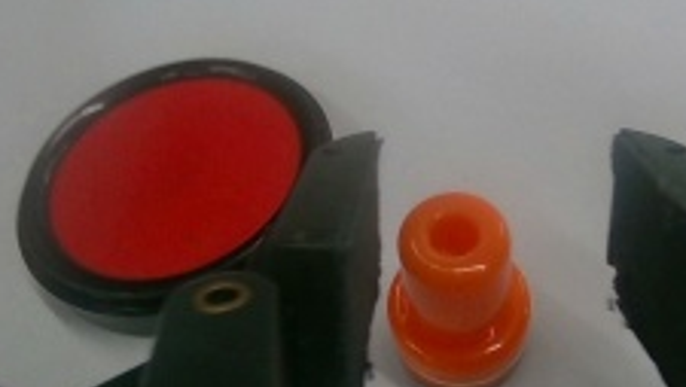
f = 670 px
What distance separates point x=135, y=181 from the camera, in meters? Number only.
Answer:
0.152
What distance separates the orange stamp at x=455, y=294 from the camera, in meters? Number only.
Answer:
0.104
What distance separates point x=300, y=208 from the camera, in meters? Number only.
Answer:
0.082
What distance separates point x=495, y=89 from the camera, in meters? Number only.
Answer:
0.166
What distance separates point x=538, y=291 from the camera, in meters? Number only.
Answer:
0.133
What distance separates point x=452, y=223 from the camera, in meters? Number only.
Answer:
0.106
